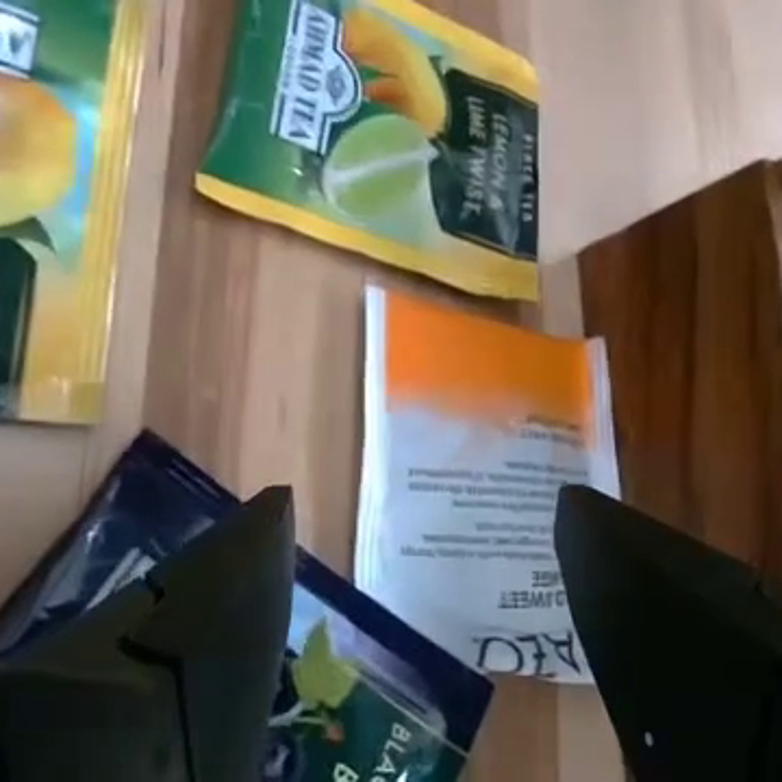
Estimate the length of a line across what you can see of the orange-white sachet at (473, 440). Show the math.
Actual size ≈ 7.0 cm
Endpoints: (473, 318), (473, 665)
Size in pixels = 665 - 318 = 347 px
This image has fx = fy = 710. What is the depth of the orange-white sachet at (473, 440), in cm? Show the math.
Distance from the camera = focal length * actual size / size in pixels = 710 * 7.0 / 347 = 14.3 cm
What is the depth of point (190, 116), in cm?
13.1
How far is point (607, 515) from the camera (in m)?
0.09
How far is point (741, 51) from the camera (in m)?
0.24
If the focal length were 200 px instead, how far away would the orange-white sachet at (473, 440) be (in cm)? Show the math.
Distance from the camera = focal length * actual size / size in pixels = 200 * 7.0 / 347 = 4.0 cm
